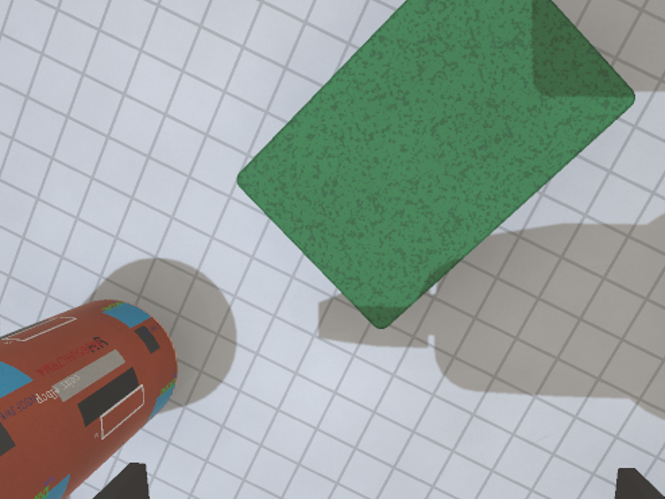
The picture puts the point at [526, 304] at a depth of 0.20 m.
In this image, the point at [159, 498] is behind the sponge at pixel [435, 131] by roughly 0.06 m.
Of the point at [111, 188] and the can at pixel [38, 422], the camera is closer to the can at pixel [38, 422].
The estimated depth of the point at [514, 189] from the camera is 0.17 m.
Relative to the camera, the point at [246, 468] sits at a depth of 0.23 m.
